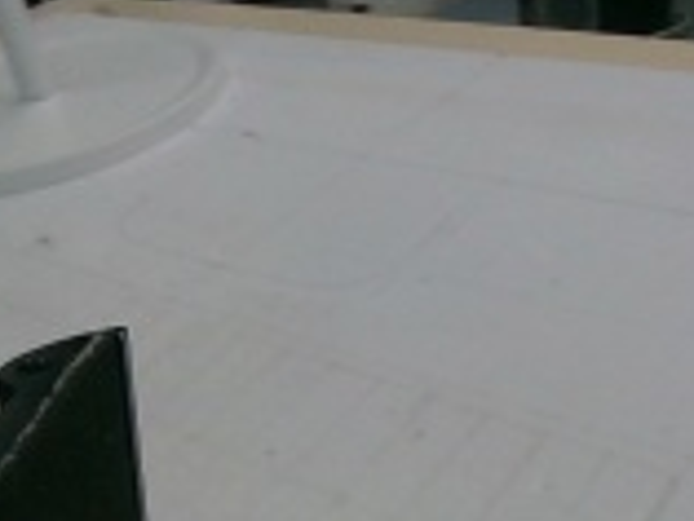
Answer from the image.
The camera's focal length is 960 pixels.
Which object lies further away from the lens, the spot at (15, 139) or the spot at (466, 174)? The spot at (15, 139).
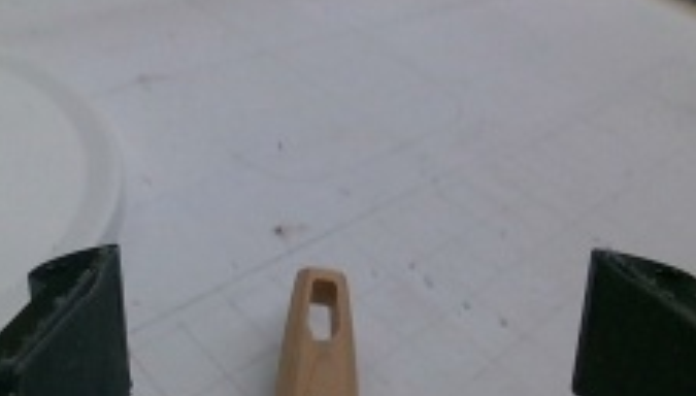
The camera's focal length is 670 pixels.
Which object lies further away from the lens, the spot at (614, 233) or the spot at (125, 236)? The spot at (614, 233).
